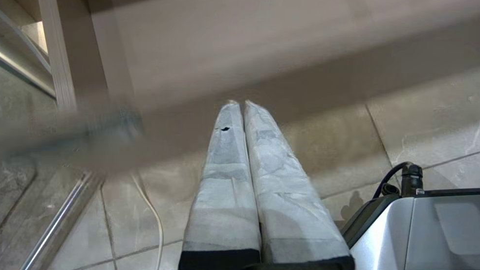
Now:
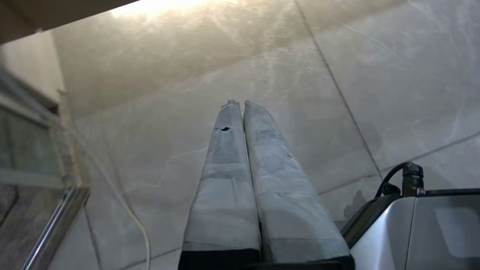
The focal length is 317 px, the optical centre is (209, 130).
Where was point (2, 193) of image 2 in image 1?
[22, 169]
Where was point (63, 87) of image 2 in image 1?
hidden
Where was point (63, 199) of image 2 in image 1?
[81, 179]
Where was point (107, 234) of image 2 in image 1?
[121, 217]
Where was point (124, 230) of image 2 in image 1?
[138, 215]
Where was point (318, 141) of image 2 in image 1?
[336, 142]
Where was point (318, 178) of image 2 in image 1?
[334, 179]
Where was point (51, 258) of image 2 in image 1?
[65, 237]
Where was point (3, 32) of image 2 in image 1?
[38, 9]
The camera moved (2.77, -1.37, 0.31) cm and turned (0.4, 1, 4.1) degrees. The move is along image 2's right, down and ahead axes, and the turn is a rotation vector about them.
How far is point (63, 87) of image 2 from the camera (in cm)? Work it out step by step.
Same point in image 1: hidden, so can't triangulate
Estimated depth ≈ 68.8 cm
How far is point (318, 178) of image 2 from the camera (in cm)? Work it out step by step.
Same point in image 1: (334, 179)
Lens distortion: small
With the camera's turn undone = (334, 179) rotated by (-0.4, -1, -4.1) degrees = (331, 172)
Parallax in x = 331 - 318 = 13 px
Pixels from centre = 331 - 209 = 122 px
Depth = (focal length * move right - pixels from centre * move ahead) / parallax = (317 * 2.77 - 122 * 0.31) / 13 = (878.09 - 37.82) / 13 = 840.27 / 13 = 64.6 cm
